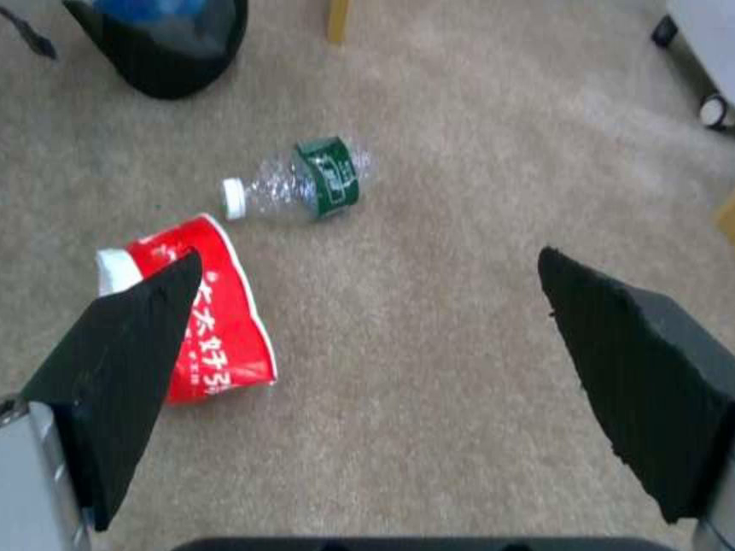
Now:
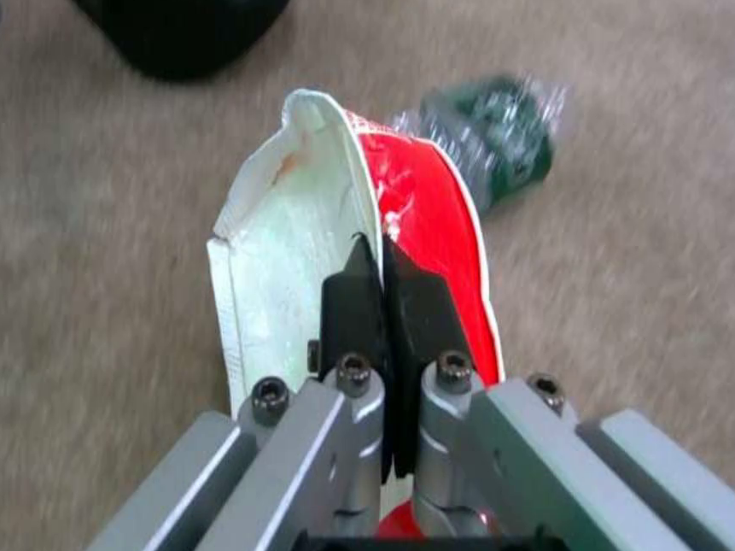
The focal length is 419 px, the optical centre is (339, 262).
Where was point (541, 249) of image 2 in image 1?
[360, 239]
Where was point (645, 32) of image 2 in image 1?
[493, 116]
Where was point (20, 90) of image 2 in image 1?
[71, 80]
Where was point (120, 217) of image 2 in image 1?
[131, 175]
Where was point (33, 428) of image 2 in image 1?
[85, 270]
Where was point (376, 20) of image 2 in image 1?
[311, 70]
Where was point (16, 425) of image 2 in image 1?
[77, 267]
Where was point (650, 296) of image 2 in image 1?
[409, 275]
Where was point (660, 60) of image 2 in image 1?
[492, 138]
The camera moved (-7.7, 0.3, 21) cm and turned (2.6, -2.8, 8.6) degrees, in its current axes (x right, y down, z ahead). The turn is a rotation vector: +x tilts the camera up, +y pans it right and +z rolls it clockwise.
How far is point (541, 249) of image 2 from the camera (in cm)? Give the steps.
Same point in image 1: (360, 239)
Lens distortion: small
Without the rotation = (360, 239) rotated by (-2.6, 2.8, -8.6) degrees = (378, 254)
Shift in x = 378 − 541 = -163 px
Pixels from centre = 378 − 339 = 39 px
Depth = (focal length × move right − pixels from centre × move ahead) ÷ shift = (419 × (-7.7) − 39 × 21) ÷ (-163) = (-3226.3 − 819) ÷ (-163) = -4045.3 ÷ (-163) = 24.8 cm
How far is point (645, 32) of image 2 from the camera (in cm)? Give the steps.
Same point in image 1: (493, 116)
Lens distortion: small, but non-square pixels can throw off triangulation
Depth by eye ≈ 43.8 cm
